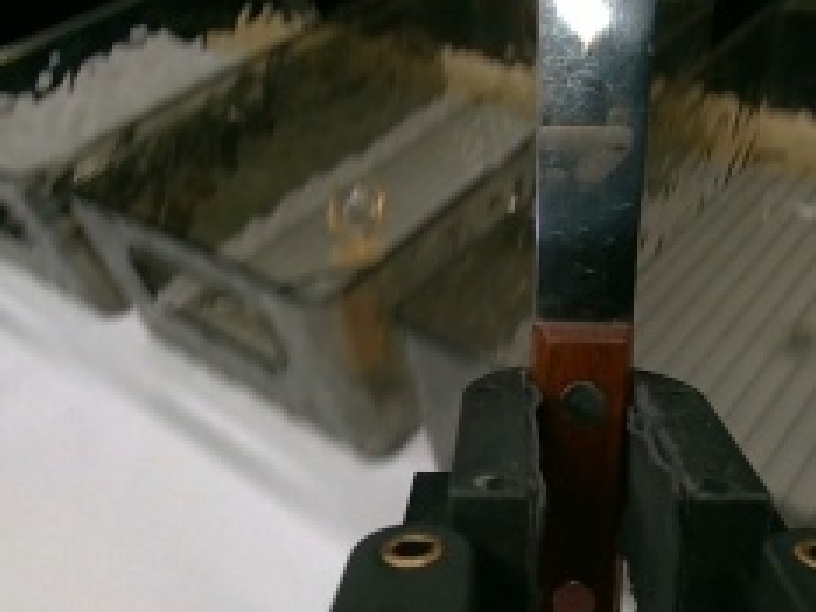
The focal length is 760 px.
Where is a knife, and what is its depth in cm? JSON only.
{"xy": [579, 299], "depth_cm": 8.9}
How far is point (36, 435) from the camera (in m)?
0.307
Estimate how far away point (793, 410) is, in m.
0.267
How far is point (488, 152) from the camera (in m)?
0.421
